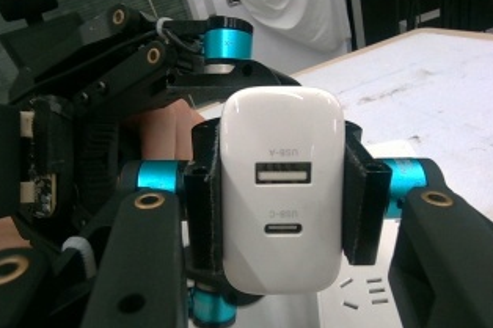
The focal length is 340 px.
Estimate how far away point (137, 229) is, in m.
0.07
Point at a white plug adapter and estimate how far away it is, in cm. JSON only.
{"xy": [281, 137], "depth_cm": 8.8}
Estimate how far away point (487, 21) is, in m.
1.24
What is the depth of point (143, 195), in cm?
7.8
